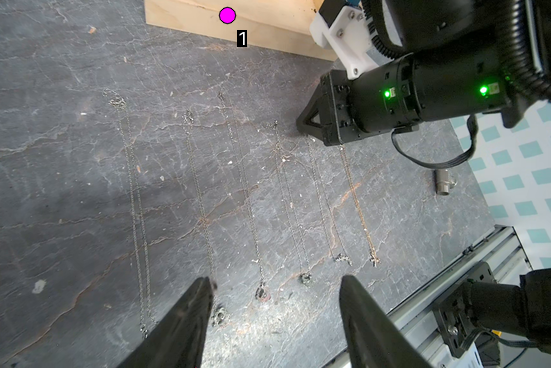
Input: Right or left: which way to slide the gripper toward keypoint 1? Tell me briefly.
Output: Left, judging by the image.
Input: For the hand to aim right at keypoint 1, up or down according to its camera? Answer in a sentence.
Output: It has to go up to point at keypoint 1.
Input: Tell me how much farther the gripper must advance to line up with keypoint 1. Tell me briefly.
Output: Looks like 25.1 centimetres.
